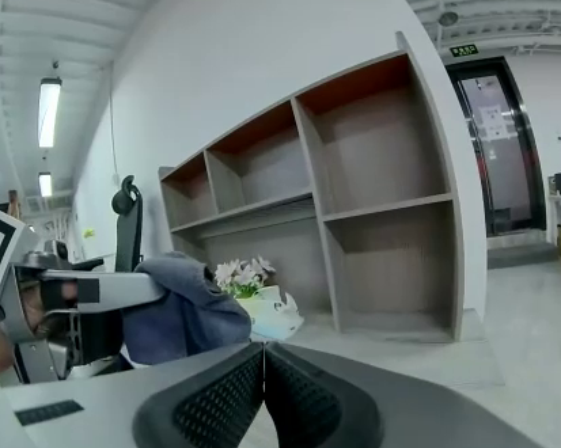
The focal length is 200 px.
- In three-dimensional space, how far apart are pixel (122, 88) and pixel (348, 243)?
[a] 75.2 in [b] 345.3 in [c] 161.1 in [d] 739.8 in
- [a] 75.2 in
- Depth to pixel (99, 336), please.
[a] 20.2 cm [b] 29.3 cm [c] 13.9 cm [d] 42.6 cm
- [c] 13.9 cm
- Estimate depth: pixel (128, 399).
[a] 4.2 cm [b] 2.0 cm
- [a] 4.2 cm
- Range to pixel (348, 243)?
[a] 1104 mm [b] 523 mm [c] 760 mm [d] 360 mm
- [b] 523 mm
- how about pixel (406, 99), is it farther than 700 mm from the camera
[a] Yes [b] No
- [b] No
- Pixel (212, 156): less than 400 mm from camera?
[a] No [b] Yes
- [a] No
